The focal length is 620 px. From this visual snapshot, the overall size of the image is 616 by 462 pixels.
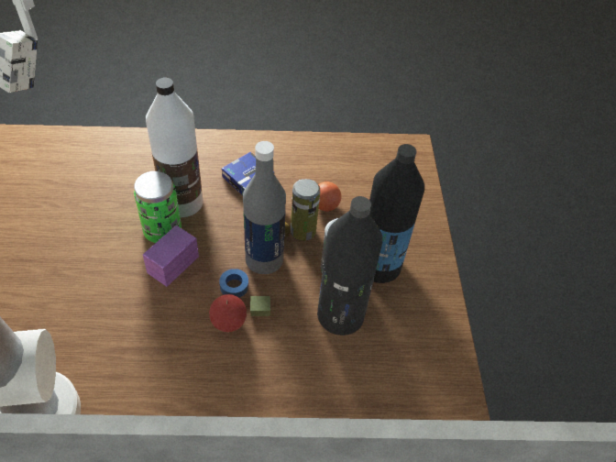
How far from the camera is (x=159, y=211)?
116.4 cm

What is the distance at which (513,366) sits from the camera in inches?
74.14

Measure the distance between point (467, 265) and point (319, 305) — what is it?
112.0cm

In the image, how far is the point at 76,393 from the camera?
1.00m

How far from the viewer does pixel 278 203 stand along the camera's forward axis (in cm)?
107.0

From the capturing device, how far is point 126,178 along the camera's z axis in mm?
1352

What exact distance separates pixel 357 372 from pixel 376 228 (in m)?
0.28

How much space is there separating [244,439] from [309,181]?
641 mm

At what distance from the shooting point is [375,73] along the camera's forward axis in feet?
9.05

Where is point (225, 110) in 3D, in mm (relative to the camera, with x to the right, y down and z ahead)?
(-342, -497, 2551)

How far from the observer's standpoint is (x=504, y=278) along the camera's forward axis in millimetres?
2088

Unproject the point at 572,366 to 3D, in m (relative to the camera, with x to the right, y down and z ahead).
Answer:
(0.793, 0.406, 1.895)

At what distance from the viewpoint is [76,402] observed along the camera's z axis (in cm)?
99.1

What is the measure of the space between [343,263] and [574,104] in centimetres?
212.0

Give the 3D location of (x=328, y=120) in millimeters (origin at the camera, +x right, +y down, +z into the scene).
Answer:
(84, -452, 2545)

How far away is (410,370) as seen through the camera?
1.10m

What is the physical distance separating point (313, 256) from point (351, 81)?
164.2cm

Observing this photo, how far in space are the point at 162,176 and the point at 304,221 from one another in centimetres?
28.6
